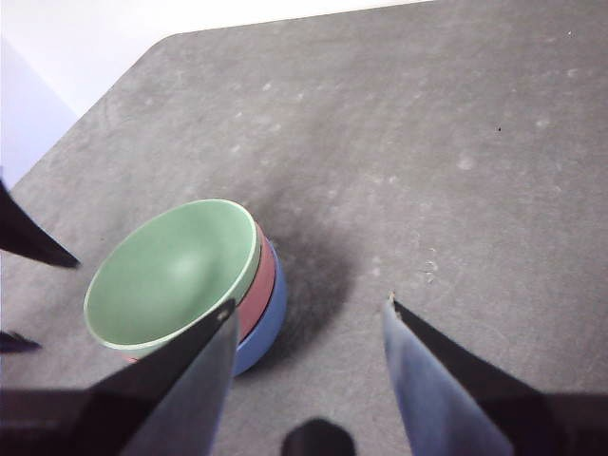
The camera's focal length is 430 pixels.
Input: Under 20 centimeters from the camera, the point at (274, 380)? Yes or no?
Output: no
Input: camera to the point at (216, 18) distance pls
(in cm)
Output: 89 centimeters
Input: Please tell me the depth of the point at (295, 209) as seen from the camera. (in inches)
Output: 19 inches
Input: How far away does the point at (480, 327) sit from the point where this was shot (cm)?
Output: 34 centimeters
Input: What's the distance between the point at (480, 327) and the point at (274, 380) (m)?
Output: 0.18 meters
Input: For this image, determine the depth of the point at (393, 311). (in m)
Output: 0.12 meters
